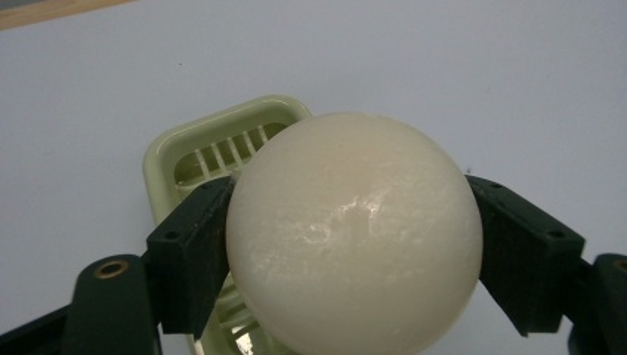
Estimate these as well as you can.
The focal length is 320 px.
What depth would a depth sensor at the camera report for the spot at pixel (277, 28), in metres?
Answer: 0.247 m
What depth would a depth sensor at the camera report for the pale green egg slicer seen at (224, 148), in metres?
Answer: 0.171 m
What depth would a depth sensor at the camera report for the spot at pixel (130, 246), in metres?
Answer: 0.163 m
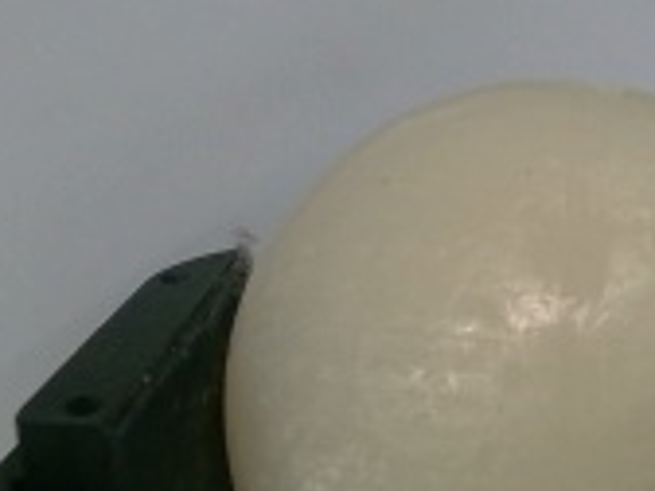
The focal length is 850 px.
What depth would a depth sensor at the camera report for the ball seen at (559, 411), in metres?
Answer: 0.068 m
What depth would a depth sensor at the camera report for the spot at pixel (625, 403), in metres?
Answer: 0.067 m
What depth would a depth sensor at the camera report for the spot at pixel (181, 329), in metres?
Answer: 0.081 m
